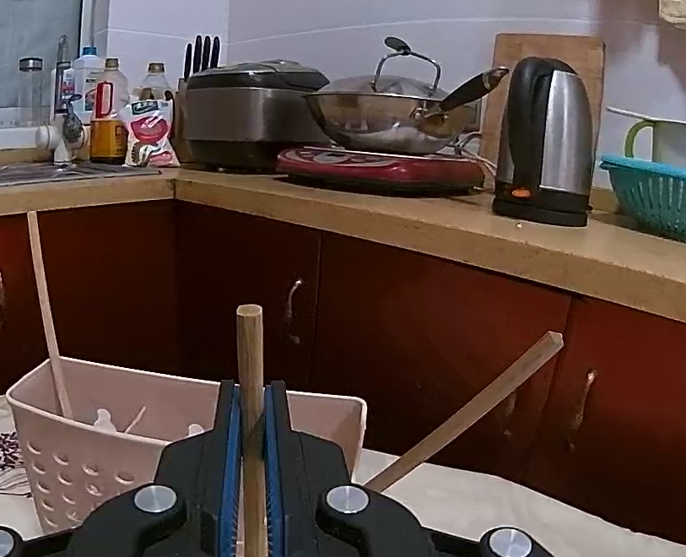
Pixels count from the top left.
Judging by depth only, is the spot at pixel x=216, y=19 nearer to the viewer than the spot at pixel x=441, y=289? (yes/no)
No
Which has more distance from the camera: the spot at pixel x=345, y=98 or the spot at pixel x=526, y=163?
spot at pixel x=345, y=98
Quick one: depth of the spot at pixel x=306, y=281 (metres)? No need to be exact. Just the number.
0.75
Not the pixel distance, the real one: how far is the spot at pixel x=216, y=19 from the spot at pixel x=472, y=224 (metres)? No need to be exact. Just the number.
1.34
